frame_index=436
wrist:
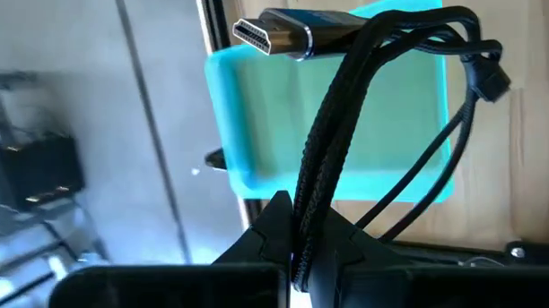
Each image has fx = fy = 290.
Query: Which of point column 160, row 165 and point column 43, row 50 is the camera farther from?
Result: The more distant is point column 43, row 50.
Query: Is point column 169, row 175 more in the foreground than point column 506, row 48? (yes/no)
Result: No.
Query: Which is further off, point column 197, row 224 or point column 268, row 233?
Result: It's point column 197, row 224.
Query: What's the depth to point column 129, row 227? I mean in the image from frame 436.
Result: 7.7 ft or so.
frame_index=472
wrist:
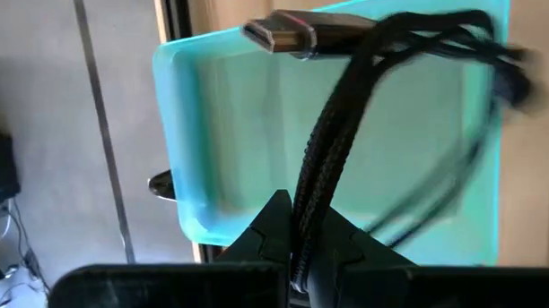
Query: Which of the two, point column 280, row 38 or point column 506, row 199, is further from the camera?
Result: I think point column 506, row 199.
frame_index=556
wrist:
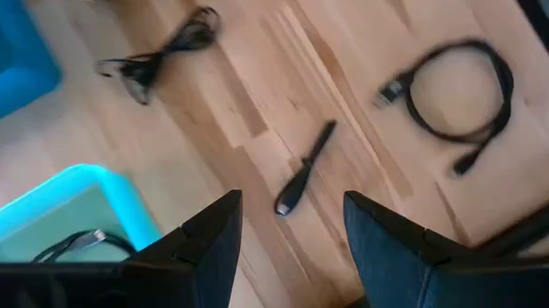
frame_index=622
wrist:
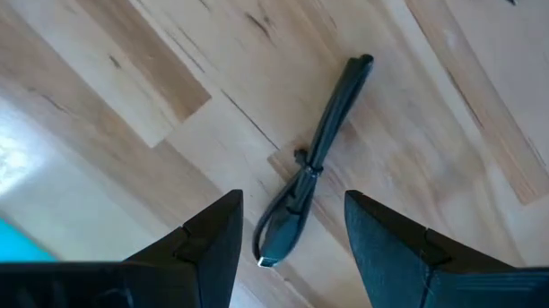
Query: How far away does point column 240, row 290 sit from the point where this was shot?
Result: Roughly 0.6 ft.
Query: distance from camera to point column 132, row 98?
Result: 0.5 ft, roughly.
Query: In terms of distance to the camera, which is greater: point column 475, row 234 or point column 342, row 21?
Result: Probably point column 475, row 234.
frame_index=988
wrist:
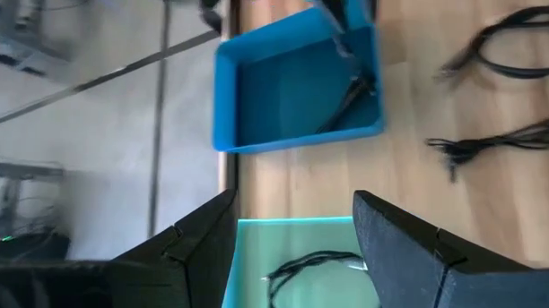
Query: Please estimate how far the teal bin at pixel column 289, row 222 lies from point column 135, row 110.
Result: Looks like 7.3 ft.
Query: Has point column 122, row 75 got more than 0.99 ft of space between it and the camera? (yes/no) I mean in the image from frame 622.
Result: No.
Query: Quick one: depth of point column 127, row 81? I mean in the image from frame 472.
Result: Roughly 5.1 ft from the viewpoint.
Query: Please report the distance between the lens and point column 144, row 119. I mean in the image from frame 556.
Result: It's 1.0 ft away.
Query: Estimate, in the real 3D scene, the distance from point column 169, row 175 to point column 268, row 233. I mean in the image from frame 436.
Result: I get 6.5 ft.
